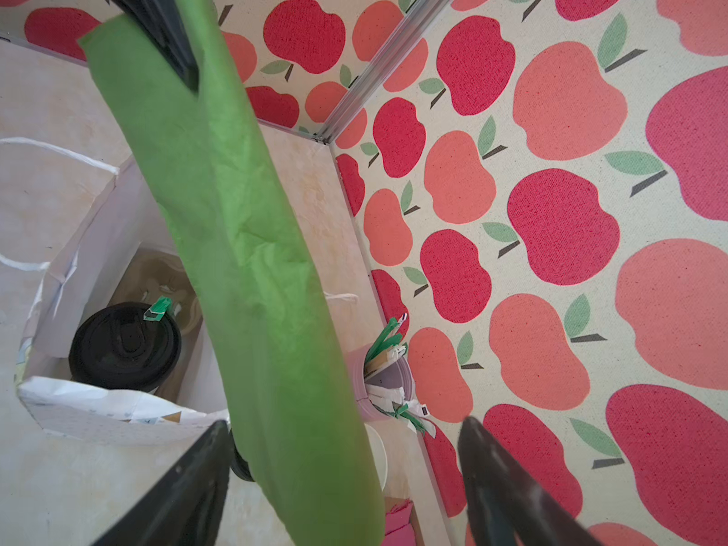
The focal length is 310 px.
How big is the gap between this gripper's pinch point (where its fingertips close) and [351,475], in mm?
14

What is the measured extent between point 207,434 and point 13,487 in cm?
40.0

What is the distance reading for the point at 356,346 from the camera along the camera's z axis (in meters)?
0.653

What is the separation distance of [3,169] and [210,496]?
0.536 meters

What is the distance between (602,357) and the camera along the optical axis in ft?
1.662

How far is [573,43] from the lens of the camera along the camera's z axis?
19.70 inches

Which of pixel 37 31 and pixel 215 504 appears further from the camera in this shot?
pixel 37 31

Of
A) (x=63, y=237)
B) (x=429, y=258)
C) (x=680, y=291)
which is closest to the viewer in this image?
(x=63, y=237)

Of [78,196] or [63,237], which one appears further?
[78,196]

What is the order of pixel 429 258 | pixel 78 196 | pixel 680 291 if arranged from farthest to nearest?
1. pixel 429 258
2. pixel 680 291
3. pixel 78 196

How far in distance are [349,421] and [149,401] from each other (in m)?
0.152

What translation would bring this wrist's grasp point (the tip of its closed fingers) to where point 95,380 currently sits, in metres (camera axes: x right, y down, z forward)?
(-0.225, 0.040, 0.155)

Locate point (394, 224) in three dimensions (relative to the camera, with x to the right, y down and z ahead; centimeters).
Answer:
(7.2, -11.4, 75.4)

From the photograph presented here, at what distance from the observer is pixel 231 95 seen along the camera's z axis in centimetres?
8.2

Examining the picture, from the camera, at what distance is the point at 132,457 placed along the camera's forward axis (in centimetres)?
35.5

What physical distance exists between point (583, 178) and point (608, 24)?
0.699 ft

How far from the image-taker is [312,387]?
0.093 meters

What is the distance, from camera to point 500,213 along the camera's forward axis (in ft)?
1.944

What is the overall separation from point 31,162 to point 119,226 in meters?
0.310

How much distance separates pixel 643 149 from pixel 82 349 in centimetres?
71.6

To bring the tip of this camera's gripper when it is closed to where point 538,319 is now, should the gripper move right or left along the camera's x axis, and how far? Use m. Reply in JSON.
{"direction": "right", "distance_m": 0.310}

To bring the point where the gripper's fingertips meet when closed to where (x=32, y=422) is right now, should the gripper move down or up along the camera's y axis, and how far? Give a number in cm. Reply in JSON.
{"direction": "down", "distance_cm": 10.2}

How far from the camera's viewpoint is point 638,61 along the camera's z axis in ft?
1.494

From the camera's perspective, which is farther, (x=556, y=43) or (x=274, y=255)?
(x=556, y=43)

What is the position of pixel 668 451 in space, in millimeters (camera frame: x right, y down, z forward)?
(419, 231, 464)

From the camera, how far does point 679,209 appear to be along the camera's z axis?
1.456ft

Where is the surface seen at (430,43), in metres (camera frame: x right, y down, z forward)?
(0.145, -0.478, 0.671)
